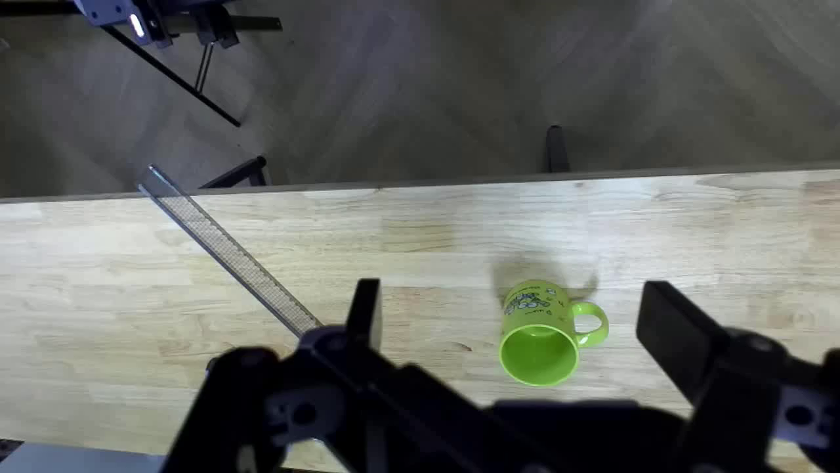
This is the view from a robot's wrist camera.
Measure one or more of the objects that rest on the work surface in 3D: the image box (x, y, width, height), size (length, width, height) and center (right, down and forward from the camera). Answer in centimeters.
- green mug: [499, 280, 109, 106], [11.1, 9.3, 9.6], [15.2, 11.1, 56.5] cm

